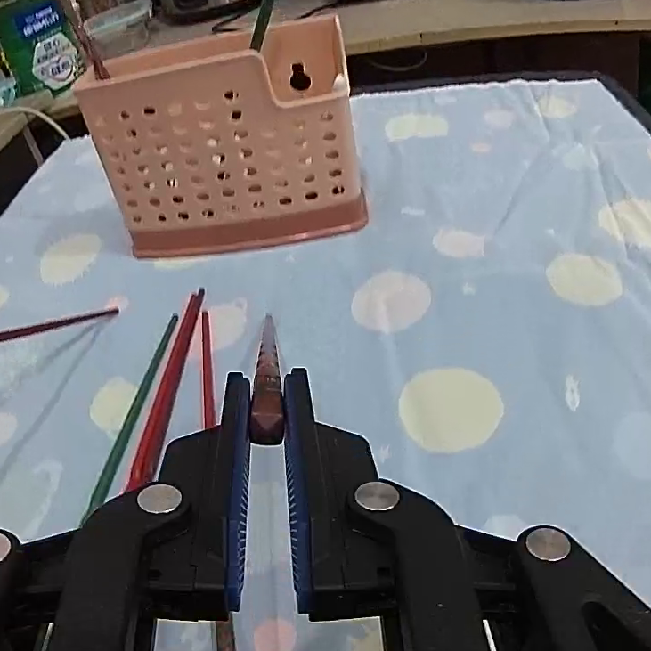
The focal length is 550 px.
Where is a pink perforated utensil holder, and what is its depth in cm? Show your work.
Position in the image: (223, 147)
Edge pixels: (102, 163), (351, 122)
Span in pixels = √((351 − 102)² + (163 − 122)²) = 252 px
True span ≈ 17.7 cm
Depth = focal length × true span / span in pixels = 550 × 17.7 / 252 = 38.6 cm
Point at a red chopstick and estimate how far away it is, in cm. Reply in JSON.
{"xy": [174, 377], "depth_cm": 32.1}
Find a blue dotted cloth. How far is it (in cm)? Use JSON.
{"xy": [544, 337], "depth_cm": 27.5}
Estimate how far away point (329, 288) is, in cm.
34.9
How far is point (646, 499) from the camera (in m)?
0.187
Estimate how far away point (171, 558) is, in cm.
6.8
